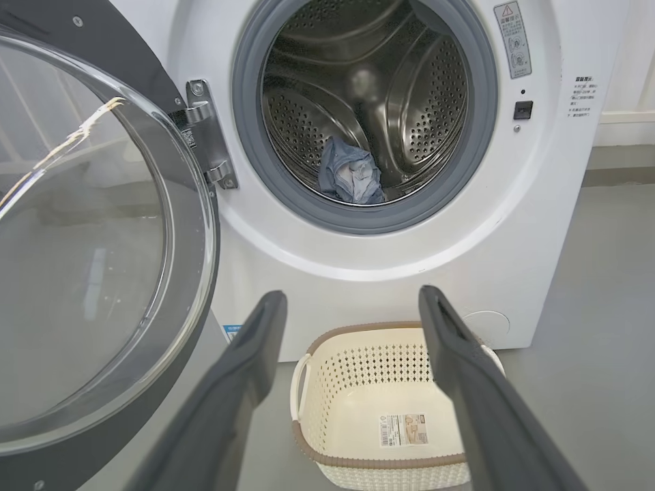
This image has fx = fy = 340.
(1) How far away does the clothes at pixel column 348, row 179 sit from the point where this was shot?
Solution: 21.9 inches
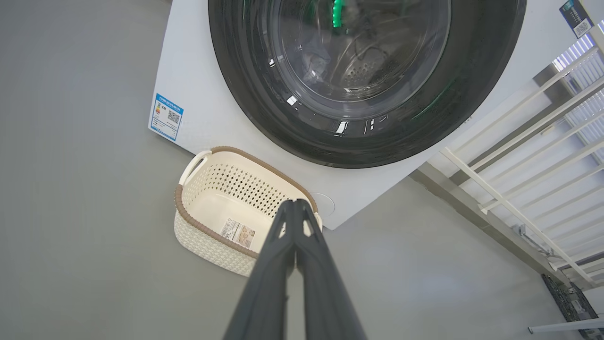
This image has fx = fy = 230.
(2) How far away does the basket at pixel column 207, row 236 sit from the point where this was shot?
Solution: 14.9 inches
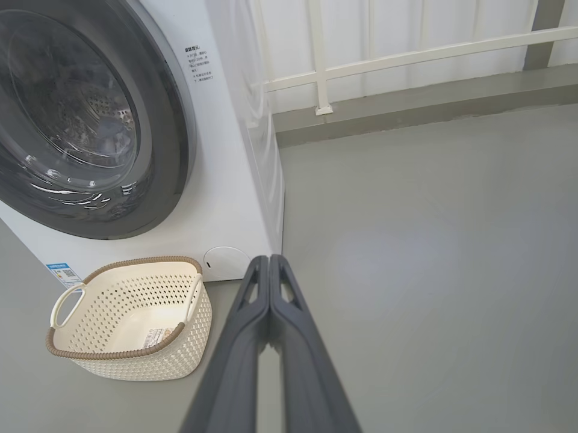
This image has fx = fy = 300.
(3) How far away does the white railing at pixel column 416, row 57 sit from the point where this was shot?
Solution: 43.9 inches
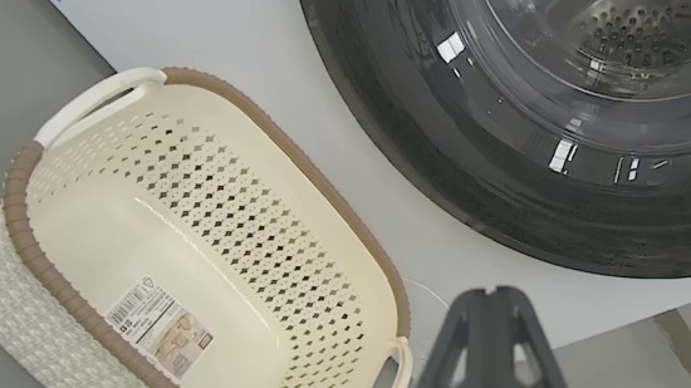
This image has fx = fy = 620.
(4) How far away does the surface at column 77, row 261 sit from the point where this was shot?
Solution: 19.9 inches
